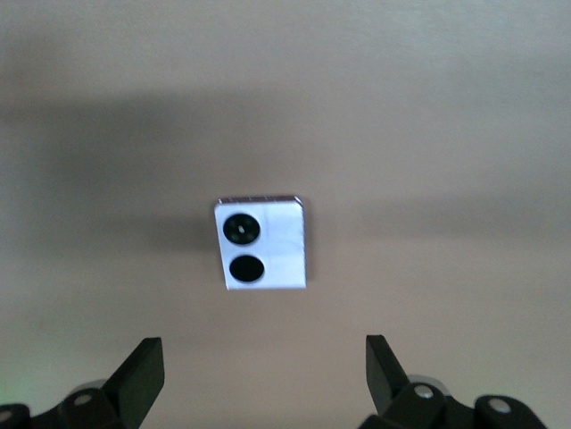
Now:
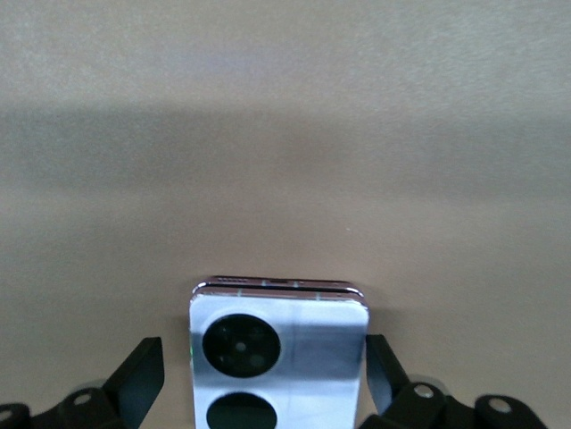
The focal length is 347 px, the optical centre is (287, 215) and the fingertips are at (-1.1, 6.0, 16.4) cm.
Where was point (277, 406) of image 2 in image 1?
[263, 260]
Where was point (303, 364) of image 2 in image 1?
[273, 237]
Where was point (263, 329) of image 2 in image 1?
[251, 220]
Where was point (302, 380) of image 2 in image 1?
[274, 245]
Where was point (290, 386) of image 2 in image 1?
[268, 249]
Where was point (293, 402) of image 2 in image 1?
[271, 258]
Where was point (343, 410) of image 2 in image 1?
[297, 262]
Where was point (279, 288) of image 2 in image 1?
[258, 200]
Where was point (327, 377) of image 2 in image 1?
[287, 243]
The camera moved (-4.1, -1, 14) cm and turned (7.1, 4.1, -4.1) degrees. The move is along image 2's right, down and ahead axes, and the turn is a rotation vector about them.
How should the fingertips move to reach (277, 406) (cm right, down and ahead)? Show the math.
Match in image 1: (263, 260)
Lens distortion: small
Without the rotation = (263, 260) rotated by (-7.1, -4.1, 4.1) degrees = (232, 302)
Parallax in y = 302 - 406 = -104 px
Pixels from centre = 302 - 215 = 87 px
Depth = (focal length * move down - pixels from centre * move ahead) / parallax = (347 * (-1) - 87 * 14) / (-104) = (-347 - 1218) / (-104) = -1565 / (-104) = 15.0 cm
Right of the camera = (x - centre x) * depth / focal length = (277 - 287) * 15.0 / 347 = -0.4 cm
Down from the camera = (y - centre y) * depth / focal length = (406 - 215) * 15.0 / 347 = 8.3 cm
From the fingertips = (right, down, depth) - fingertips = (-0.4, 8.3, 15.0) - (-1.1, 6.0, 16.4) = (0.7, 2.3, -1.4) cm
Between the fingers? no
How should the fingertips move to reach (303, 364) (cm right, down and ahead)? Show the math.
Match in image 1: (273, 237)
Lens distortion: small
Without the rotation = (273, 237) rotated by (-7.1, -4.1, 4.1) degrees = (244, 279)
Parallax in y = 279 - 364 = -85 px
Pixels from centre = 279 - 215 = 64 px
Depth = (focal length * move down - pixels from centre * move ahead) / parallax = (347 * (-1) - 64 * 14) / (-85) = (-347 - 896) / (-85) = -1243 / (-85) = 14.6 cm
Right of the camera = (x - centre x) * depth / focal length = (303 - 287) * 14.6 / 347 = 0.7 cm
Down from the camera = (y - centre y) * depth / focal length = (364 - 215) * 14.6 / 347 = 6.3 cm
From the fingertips = (right, down, depth) - fingertips = (0.7, 6.3, 14.6) - (-1.1, 6.0, 16.4) = (1.8, 0.3, -1.8) cm
Between the fingers? yes
